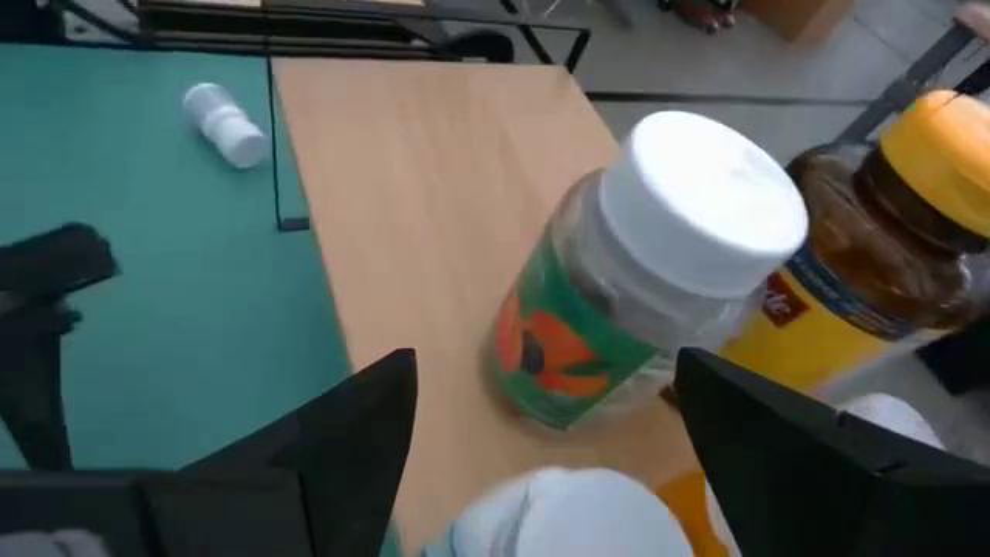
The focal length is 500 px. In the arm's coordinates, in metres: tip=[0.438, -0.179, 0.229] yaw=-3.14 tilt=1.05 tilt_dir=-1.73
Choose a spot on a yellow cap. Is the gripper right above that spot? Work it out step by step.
Yellow cap: at (947, 155)
Where the gripper would land: (459, 486)
Error right in the image ~ 0.102 m
Error up in the image ~ 0.057 m
Image right, in the arm's axes = (cos(yaw), sin(yaw)) = (cos(-3.14), sin(-3.14)) = (-1.000, -0.002)
Image up, in the arm's axes = (-sin(yaw), cos(yaw)) = (0.002, -1.000)
Move = error right * image right + error up * image up = 0.102 * (-1.000, -0.002) + 0.057 * (0.002, -1.000) = (-0.102, -0.057) m
New position = tip + move = (0.438, -0.179) + (-0.102, -0.057) = (0.336, -0.236) m
Length of the move = sqrt((-0.102)**2 + (-0.057)**2) = 0.117 m
Lined up (within 0.02 m)? 0.117 >= 0.02, so no
